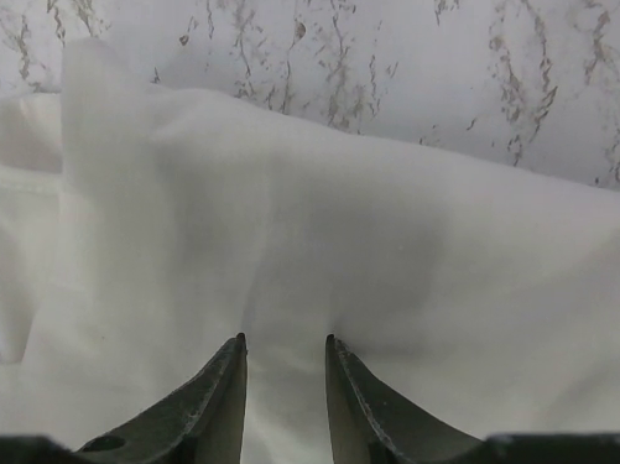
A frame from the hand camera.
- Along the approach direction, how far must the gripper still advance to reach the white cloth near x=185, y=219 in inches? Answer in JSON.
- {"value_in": 1.5}
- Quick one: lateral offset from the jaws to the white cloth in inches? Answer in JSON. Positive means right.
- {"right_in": -1.3}
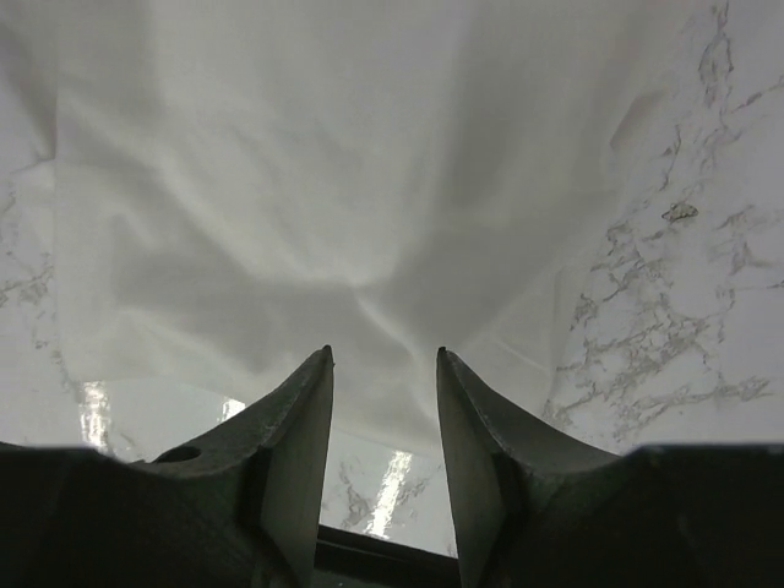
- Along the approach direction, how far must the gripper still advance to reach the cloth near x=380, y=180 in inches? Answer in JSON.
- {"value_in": 3.1}
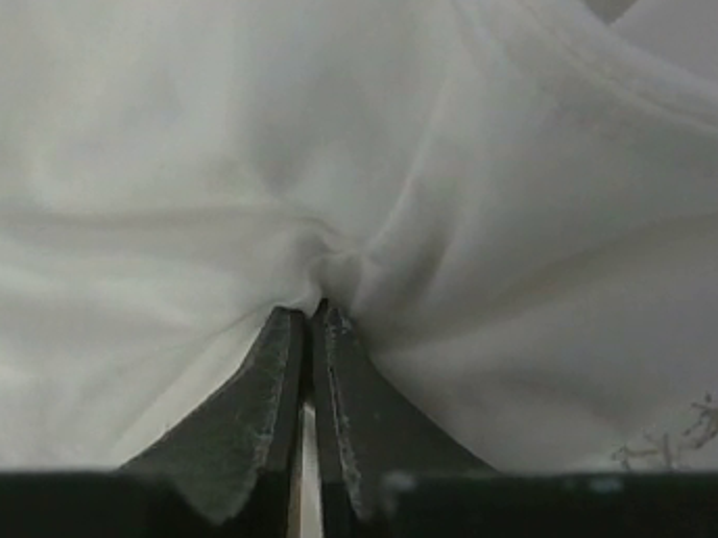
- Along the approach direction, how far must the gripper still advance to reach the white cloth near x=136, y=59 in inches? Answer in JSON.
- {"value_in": 1.6}
